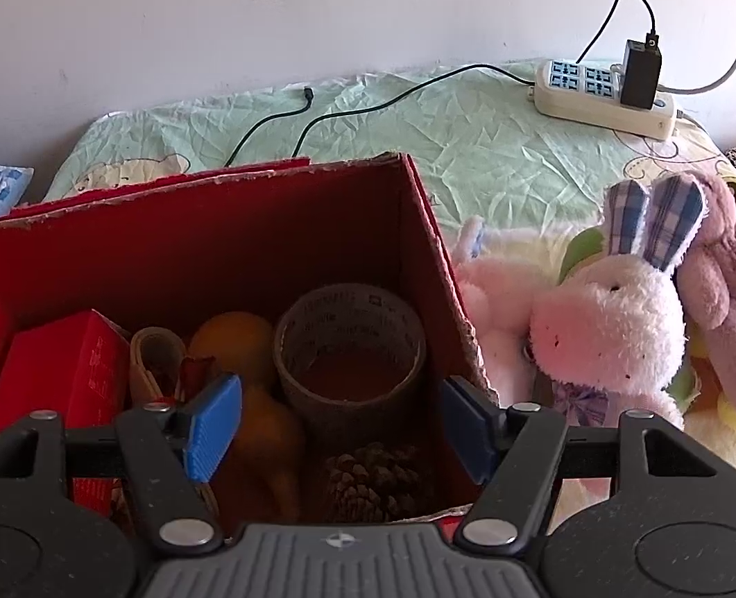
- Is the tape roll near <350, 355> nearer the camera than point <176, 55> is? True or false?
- True.
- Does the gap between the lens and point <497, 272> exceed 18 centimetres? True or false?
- True.
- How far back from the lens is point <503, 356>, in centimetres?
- Around 24.3 centimetres.
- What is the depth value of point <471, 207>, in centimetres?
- Around 39.0 centimetres.
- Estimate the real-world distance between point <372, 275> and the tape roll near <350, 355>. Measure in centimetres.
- Around 5.0 centimetres.
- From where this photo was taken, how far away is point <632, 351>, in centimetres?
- Around 18.7 centimetres.
